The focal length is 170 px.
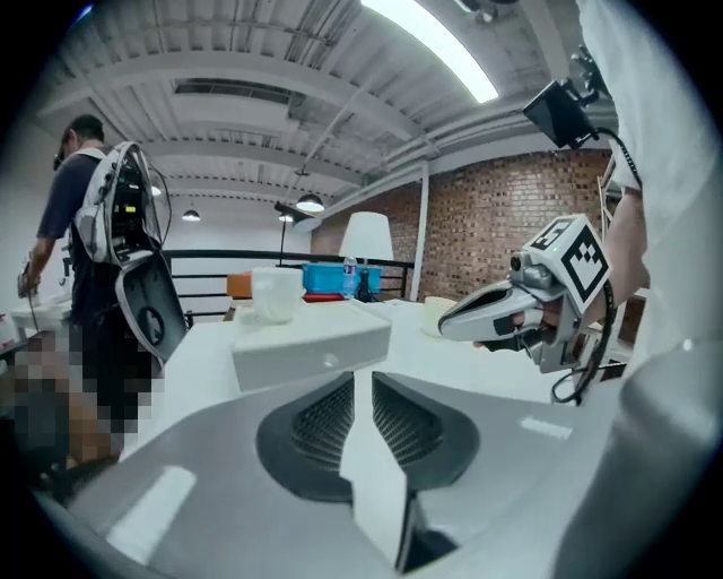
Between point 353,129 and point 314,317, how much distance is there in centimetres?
306.7

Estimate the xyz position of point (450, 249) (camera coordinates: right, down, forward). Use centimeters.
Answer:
(119.5, -52.5, 210.4)

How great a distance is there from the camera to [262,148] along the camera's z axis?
7.779 feet

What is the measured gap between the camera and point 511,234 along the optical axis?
1.461 m

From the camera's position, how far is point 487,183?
1594 millimetres

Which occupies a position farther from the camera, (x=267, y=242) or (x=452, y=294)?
(x=267, y=242)

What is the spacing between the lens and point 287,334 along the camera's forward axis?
211 mm

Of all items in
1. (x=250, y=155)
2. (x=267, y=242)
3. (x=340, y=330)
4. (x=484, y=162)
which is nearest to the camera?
(x=340, y=330)

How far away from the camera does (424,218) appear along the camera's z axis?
2306mm

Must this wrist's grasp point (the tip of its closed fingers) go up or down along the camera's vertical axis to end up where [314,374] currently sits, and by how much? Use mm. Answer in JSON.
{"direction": "down", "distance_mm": 67}

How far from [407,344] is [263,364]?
29.0cm

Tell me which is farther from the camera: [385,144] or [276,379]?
[385,144]

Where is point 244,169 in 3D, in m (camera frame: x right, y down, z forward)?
(-2.685, -2.763, 3.007)

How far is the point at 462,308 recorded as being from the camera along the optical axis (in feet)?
0.624

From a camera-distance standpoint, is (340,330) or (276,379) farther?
(340,330)

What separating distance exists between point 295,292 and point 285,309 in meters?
0.031

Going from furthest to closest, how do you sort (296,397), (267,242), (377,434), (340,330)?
1. (267,242)
2. (340,330)
3. (377,434)
4. (296,397)

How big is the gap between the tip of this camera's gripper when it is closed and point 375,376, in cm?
0.7

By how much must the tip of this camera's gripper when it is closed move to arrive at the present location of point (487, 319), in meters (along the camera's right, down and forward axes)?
(0.115, -0.023, 0.032)

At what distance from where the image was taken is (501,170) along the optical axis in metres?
1.423

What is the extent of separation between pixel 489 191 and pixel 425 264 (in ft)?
4.264

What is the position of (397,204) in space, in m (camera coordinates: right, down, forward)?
(0.656, -1.533, 2.877)

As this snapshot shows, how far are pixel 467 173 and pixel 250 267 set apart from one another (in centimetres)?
486.1

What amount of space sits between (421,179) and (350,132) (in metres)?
1.360

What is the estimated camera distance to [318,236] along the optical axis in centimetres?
587.0

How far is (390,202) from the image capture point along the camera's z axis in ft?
9.888

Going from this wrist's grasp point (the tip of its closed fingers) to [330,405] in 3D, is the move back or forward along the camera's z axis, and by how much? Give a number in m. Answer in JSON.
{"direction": "back", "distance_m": 0.027}
